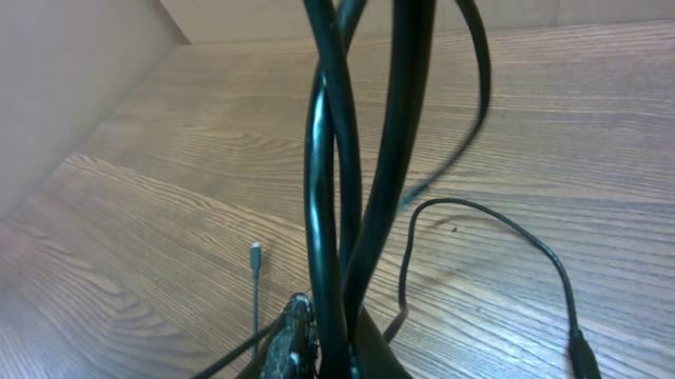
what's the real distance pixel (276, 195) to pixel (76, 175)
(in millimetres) I'd say 514 millimetres.
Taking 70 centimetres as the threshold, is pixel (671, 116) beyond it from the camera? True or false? False
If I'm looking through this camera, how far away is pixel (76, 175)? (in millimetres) Roughly 693 millimetres.
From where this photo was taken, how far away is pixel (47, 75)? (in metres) About 0.71 metres.
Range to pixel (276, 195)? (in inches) It's 18 inches away.
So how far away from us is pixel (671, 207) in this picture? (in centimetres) It's about 28 centimetres away.
